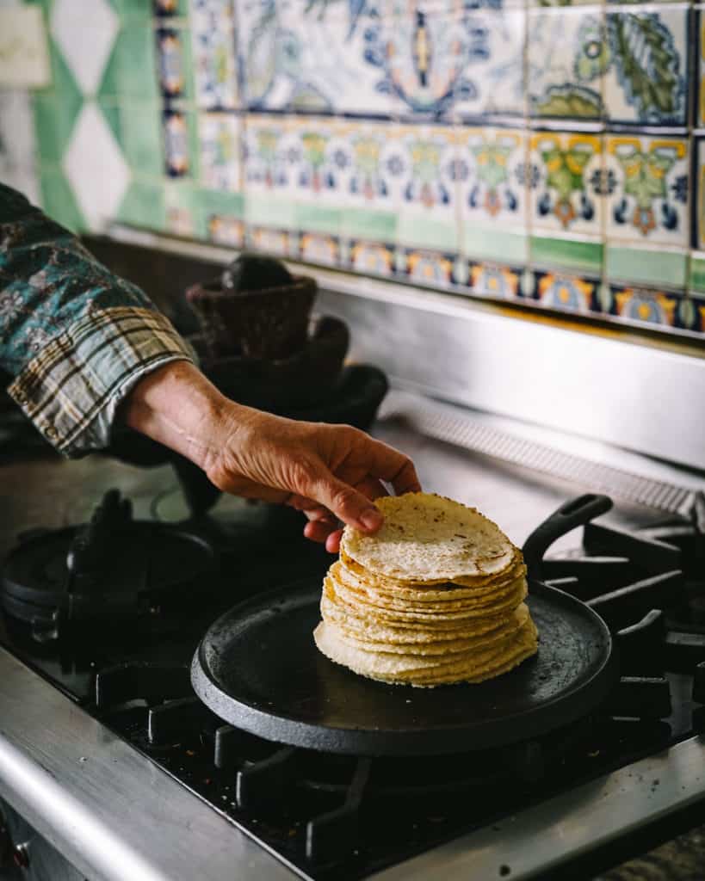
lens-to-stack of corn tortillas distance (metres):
1.27
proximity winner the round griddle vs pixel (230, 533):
round griddle
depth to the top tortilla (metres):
1.34
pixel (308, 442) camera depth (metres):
1.41
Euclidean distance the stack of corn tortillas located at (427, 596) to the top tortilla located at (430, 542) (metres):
0.08
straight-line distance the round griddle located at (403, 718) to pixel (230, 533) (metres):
0.51
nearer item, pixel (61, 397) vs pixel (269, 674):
pixel (269, 674)
